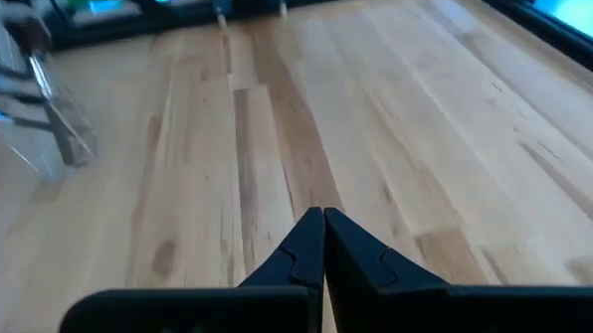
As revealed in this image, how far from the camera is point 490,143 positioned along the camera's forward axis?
305 millimetres

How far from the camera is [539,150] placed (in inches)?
11.47

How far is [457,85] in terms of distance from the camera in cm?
36.8

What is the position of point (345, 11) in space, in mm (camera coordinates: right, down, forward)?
(83, -261, 537)

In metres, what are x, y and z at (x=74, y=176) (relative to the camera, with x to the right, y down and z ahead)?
(-0.235, 0.011, 0.336)

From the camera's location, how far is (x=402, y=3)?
0.534m

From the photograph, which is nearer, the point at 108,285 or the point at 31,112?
the point at 108,285

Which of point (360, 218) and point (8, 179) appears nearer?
point (360, 218)

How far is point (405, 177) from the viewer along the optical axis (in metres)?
0.289

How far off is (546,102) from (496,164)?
0.116m

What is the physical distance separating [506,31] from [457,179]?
0.295 m

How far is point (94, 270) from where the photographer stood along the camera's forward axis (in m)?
0.259

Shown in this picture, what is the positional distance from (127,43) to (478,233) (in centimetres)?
58.4

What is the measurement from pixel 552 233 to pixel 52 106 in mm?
455

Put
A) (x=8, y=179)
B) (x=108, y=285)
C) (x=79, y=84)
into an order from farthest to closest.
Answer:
(x=79, y=84) > (x=8, y=179) > (x=108, y=285)

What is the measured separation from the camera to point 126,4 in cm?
61.2

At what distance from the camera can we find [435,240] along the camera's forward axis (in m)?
0.245

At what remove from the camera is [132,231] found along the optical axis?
0.921 ft

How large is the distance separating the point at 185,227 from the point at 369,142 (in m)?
0.191

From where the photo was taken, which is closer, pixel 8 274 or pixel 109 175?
pixel 8 274

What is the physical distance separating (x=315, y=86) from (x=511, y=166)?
0.226m

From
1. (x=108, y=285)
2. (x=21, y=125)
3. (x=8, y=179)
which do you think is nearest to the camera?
(x=108, y=285)

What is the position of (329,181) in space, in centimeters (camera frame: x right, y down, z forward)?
(3.1, 1.4, 29.5)
